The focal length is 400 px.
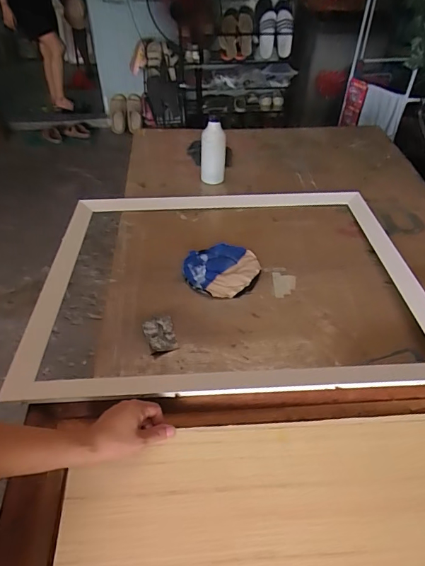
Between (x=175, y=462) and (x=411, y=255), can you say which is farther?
(x=411, y=255)

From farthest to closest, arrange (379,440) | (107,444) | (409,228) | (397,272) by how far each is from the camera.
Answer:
(409,228)
(397,272)
(379,440)
(107,444)

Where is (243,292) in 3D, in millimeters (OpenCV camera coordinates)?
(68, 20, 878)

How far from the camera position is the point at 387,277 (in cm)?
89.7

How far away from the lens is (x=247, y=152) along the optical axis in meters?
1.33

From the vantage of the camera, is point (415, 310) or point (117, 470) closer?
point (117, 470)

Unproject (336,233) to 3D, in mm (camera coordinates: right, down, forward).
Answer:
(321, -129, 1030)

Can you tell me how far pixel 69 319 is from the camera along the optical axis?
177.6 cm

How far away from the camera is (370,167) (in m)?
1.28

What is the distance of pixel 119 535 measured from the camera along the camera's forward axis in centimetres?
52.1

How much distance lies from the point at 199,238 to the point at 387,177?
65.9 centimetres

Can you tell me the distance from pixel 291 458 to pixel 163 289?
433mm

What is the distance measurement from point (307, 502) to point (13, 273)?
187.3cm

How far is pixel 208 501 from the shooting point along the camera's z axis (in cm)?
55.2

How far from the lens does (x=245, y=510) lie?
54.7 centimetres

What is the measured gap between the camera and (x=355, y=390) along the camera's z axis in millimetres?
669

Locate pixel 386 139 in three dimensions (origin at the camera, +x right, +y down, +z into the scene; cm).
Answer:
(60.2, -49.6, 136.8)

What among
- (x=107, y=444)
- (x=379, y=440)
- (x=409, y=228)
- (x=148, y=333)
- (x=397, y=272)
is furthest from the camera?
(x=409, y=228)

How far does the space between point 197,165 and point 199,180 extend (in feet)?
0.16

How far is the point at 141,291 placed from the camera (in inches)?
34.76

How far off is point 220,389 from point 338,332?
0.30 metres

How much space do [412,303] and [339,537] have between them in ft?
1.59

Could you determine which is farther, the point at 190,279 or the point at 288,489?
the point at 190,279
